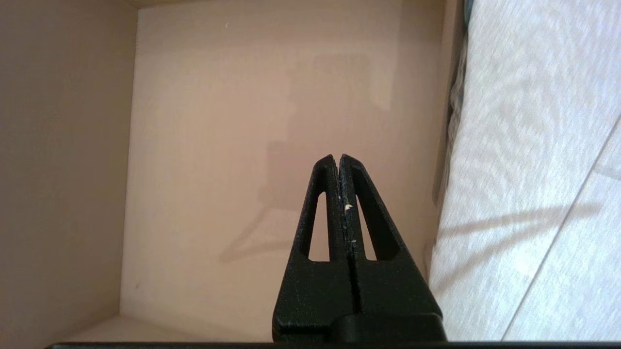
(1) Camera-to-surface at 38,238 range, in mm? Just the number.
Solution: 285
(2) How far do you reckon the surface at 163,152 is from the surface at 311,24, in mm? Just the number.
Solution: 214
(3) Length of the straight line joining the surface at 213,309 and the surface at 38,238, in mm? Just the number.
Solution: 177
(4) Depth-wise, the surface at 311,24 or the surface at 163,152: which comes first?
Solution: surface at 311,24
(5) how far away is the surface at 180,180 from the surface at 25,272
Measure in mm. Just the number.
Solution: 155
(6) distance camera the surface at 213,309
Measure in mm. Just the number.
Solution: 331
